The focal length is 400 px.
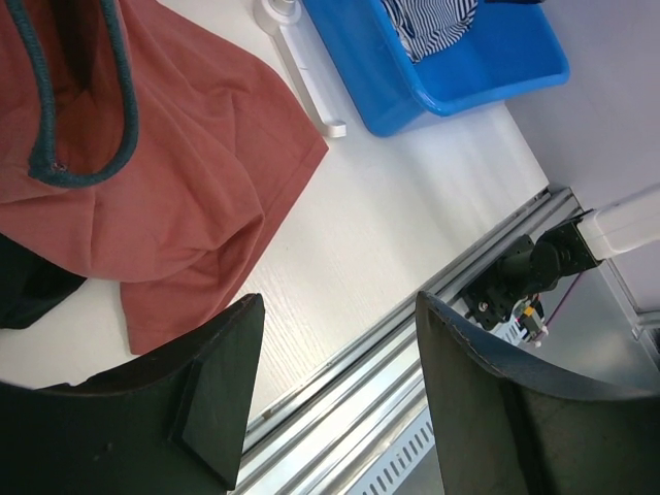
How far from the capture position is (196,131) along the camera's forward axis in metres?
0.373

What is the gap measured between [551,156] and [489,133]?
6.46 inches

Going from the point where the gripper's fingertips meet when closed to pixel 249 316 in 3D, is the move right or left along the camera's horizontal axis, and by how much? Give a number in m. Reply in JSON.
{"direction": "left", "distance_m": 0.027}

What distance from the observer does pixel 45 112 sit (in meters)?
0.164

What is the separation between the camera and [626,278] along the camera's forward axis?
0.772 m

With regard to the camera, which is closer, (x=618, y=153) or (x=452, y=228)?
(x=452, y=228)

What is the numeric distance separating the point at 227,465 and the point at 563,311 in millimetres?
706

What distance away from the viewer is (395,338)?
48.9 cm

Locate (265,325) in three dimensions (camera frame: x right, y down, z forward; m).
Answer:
(-0.071, 0.079, 0.412)

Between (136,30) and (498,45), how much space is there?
2.016 ft

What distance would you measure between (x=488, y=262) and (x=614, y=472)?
1.951 feet

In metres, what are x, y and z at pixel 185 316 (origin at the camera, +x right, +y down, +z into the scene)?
(-0.135, 0.061, 0.360)

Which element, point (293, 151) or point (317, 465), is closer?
point (317, 465)

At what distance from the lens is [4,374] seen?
29.7 cm

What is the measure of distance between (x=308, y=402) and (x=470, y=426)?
356mm

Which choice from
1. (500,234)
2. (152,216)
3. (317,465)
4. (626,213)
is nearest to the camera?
(152,216)

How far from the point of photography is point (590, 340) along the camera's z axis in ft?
2.261

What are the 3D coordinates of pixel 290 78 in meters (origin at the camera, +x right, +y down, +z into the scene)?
(-0.058, -0.217, 0.513)

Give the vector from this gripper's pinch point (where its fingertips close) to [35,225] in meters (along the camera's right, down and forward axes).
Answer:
(-0.177, -0.033, 0.085)

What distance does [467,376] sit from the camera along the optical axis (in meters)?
0.086

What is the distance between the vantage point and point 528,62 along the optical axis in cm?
68.4

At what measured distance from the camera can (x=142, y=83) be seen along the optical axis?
33.4 cm

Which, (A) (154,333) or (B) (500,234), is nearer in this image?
(A) (154,333)

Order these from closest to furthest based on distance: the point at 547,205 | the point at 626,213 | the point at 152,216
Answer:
1. the point at 152,216
2. the point at 626,213
3. the point at 547,205

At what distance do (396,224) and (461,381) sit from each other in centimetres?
45.7

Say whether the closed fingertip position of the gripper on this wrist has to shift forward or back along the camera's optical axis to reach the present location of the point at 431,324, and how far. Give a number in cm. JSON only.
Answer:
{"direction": "back", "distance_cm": 2.9}

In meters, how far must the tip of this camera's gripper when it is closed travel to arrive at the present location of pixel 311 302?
0.300
